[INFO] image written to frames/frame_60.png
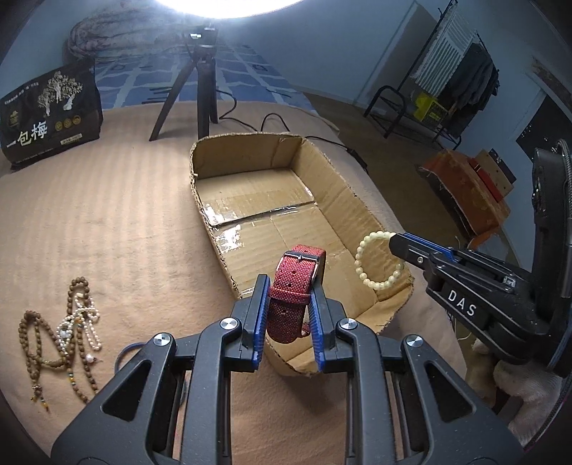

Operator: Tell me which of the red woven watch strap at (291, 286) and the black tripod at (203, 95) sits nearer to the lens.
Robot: the red woven watch strap
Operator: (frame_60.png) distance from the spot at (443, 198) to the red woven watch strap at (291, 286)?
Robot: around 1617 mm
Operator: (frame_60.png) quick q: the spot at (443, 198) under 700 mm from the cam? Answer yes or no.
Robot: no
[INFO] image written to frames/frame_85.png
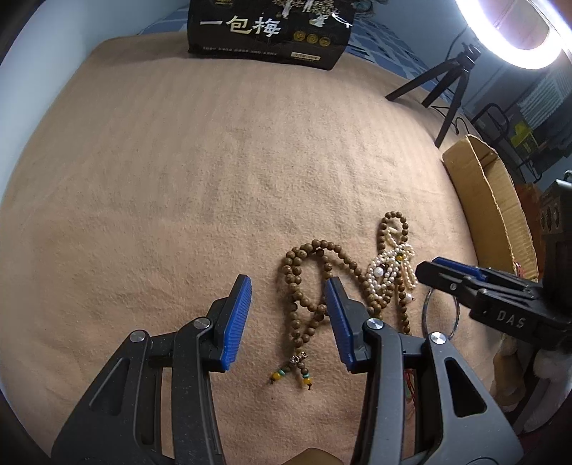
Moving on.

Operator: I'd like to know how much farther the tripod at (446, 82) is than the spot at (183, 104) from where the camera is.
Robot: around 66 mm
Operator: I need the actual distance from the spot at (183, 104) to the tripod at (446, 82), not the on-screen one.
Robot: around 434 mm
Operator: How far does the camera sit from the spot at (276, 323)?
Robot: around 142 mm
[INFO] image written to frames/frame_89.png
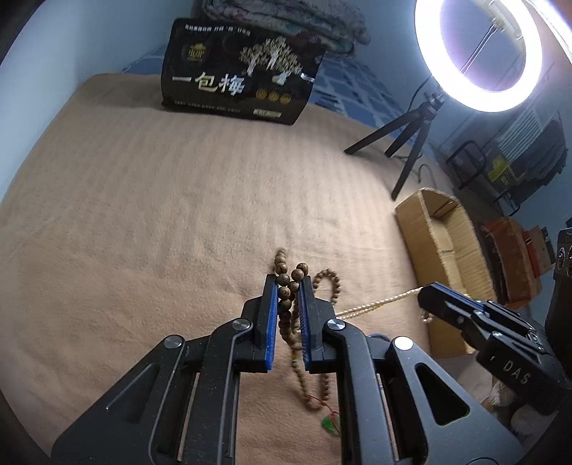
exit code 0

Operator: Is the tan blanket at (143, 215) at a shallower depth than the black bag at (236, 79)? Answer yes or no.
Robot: yes
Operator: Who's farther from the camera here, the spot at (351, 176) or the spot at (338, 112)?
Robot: the spot at (338, 112)
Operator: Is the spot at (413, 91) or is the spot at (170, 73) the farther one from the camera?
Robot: the spot at (413, 91)
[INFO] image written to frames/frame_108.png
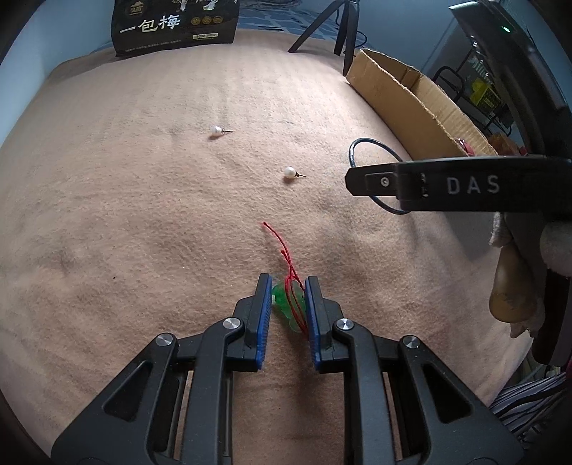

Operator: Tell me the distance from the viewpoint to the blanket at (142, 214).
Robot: around 126 mm
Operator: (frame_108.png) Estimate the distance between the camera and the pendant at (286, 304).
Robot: around 121 mm
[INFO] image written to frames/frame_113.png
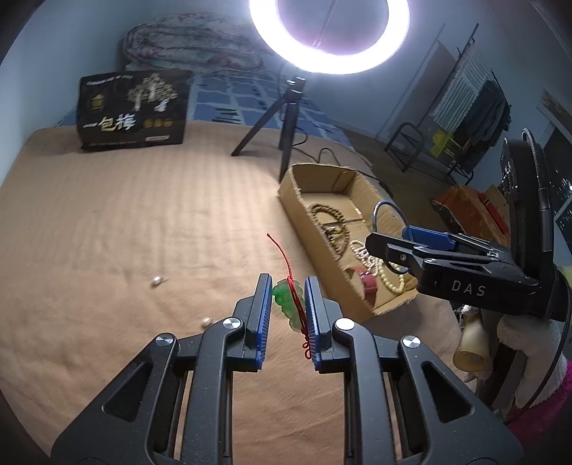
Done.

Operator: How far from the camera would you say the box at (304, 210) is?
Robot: around 294 mm
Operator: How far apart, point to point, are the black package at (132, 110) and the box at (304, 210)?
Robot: around 362 mm
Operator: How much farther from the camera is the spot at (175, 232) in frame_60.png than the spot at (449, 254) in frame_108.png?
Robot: 52 mm
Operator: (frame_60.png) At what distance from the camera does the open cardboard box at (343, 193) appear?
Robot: around 274 mm
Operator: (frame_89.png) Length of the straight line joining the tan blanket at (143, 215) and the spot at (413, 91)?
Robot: around 1908 mm
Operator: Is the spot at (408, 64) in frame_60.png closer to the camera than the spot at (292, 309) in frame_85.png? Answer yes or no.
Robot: no
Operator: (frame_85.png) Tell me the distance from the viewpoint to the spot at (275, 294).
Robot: around 150 mm
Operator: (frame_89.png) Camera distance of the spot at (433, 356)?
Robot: around 222 mm
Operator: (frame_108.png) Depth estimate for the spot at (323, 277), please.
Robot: around 136 mm
